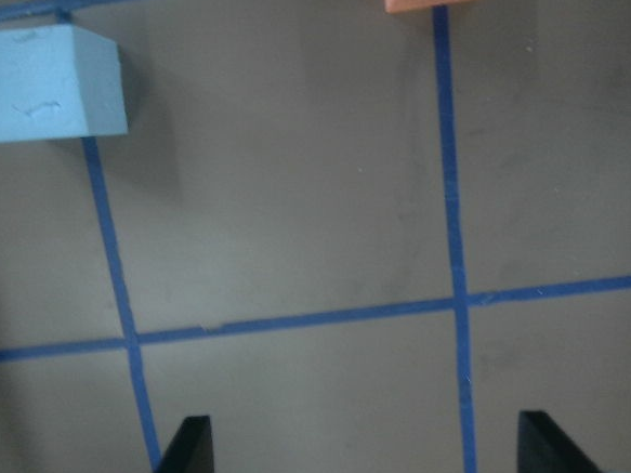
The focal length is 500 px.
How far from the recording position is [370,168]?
0.34 metres

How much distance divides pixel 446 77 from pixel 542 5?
0.07 m

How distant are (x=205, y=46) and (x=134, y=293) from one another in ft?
0.59

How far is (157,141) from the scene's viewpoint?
0.34 m

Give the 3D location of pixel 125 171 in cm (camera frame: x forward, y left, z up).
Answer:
(35.0, 13.1, 4.5)

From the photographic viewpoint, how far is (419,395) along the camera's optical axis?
0.38 meters

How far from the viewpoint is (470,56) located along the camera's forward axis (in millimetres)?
324

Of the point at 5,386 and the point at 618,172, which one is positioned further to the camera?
the point at 5,386

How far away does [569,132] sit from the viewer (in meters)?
0.33

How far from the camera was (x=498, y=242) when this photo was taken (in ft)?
1.15

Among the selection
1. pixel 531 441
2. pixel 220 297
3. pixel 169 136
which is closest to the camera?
pixel 531 441

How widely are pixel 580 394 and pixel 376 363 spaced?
15.6 cm

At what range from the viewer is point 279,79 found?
1.089 ft

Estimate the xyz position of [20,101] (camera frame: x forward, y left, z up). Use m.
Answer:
(0.285, 0.165, 0.076)

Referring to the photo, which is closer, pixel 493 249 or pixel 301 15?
pixel 301 15

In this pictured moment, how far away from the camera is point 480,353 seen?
1.206 feet

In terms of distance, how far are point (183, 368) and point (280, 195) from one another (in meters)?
0.15

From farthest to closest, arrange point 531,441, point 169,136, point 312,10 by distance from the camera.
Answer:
point 169,136 → point 312,10 → point 531,441

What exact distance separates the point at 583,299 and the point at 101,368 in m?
0.36

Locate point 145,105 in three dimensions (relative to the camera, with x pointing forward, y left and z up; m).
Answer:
(0.340, 0.113, 0.088)

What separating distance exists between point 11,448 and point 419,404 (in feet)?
1.06

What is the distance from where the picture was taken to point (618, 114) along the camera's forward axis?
1.075 ft
